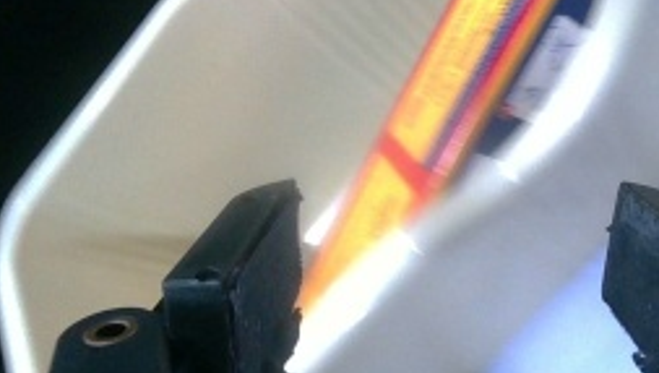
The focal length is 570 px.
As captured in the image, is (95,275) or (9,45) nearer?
(95,275)

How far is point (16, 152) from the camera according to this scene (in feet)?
2.70

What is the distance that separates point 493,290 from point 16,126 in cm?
77.0

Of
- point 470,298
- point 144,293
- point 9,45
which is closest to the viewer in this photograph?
point 470,298

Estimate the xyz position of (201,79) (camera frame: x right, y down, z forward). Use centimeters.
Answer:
(-5.6, -4.8, 26.3)

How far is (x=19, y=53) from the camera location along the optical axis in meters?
0.77

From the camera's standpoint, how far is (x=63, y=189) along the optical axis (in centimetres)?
25.5

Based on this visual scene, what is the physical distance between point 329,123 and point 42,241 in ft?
0.47

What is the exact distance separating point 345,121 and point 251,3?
0.272 ft

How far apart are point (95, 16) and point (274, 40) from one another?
1.900 ft

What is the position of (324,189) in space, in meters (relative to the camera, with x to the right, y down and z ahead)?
(-0.002, 0.002, 0.326)

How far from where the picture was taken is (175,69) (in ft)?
0.83

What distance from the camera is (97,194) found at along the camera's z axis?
26.3 centimetres

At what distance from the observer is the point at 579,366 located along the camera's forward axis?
0.786 feet

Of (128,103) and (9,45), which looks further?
(9,45)

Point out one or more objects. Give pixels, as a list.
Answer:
- box (472, 29)

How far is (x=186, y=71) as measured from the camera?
0.26 metres

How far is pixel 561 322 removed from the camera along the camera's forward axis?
25.1 cm
